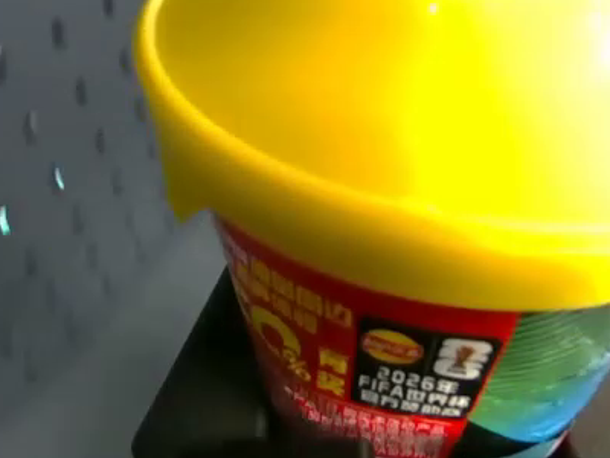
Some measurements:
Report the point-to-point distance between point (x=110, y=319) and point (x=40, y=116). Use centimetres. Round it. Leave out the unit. 11
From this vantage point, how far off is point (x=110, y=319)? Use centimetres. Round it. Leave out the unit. 26
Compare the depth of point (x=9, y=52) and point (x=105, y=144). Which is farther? point (x=105, y=144)
